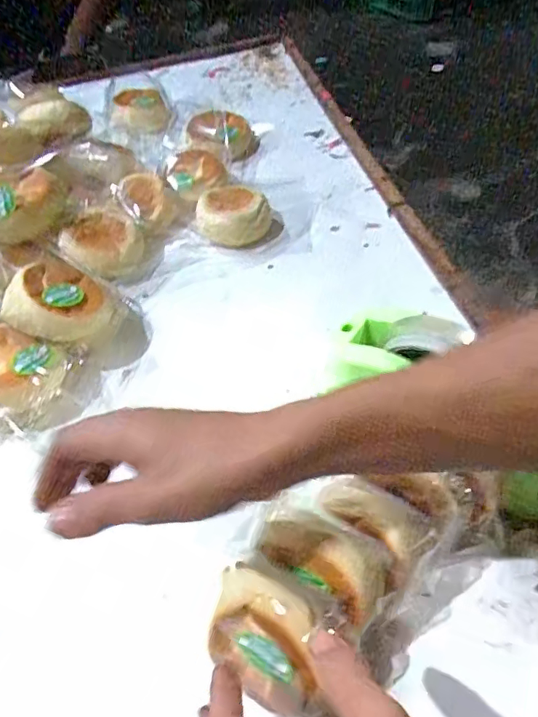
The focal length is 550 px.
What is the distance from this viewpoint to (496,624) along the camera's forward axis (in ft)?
1.239

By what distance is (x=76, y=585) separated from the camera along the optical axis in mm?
412

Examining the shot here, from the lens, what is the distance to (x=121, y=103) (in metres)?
0.883

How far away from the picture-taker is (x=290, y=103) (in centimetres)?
88.1

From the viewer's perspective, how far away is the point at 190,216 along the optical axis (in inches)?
26.10

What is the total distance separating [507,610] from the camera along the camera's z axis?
0.383 m

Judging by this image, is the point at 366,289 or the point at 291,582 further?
the point at 366,289

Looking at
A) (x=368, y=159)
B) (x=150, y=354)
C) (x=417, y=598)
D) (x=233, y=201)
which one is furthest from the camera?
(x=368, y=159)

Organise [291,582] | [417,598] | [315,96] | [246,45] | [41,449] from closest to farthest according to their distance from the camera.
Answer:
[291,582], [417,598], [41,449], [315,96], [246,45]

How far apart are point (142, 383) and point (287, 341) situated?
0.155 meters

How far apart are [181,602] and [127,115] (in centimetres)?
75.7

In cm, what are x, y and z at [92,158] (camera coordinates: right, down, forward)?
(-23.1, -26.3, 71.7)

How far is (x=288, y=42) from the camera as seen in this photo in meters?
1.033

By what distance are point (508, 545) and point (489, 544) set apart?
1.4cm

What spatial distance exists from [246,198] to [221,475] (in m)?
0.477

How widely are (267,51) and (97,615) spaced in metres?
1.060

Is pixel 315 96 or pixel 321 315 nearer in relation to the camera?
pixel 321 315

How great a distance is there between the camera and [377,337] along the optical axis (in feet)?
1.375

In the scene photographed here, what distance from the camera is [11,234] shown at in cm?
58.0

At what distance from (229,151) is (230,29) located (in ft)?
1.568

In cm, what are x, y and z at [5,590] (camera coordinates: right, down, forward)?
(-19.9, 17.5, 41.2)

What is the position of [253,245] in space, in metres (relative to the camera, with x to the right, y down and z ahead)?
(-0.019, -0.139, 0.674)
